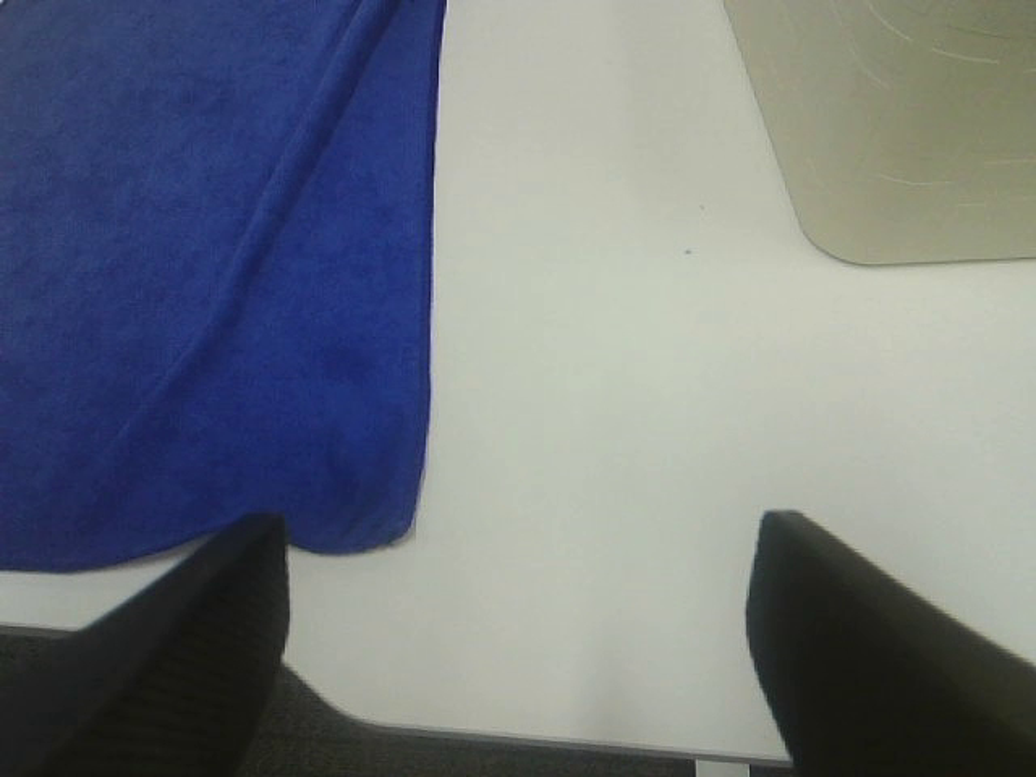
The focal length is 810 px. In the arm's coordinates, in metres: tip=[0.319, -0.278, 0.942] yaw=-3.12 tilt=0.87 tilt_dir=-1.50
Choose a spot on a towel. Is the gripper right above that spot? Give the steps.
Towel: pixel (217, 162)
Spot straight below the gripper: (541, 716)
Offset right in the image ≈ -0.177 m
Offset up in the image ≈ 0.293 m
Image right, in the arm's axes = (cos(yaw), sin(yaw)) = (cos(-3.12), sin(-3.12)) = (-1.000, -0.022)
Image up, in the arm's axes = (-sin(yaw), cos(yaw)) = (0.022, -1.000)
Move = offset right × image right + offset up × image up = -0.177 × (-1.000, -0.022) + 0.293 × (0.022, -1.000) = (0.183, -0.289) m
Target = tip + move = (0.319, -0.278) + (0.183, -0.289) = (0.502, -0.567) m
Distance to move = √(0.183² + (-0.289)²) = 0.342 m
Lined up (within 0.02 m)? 0.342 ≥ 0.02, so no
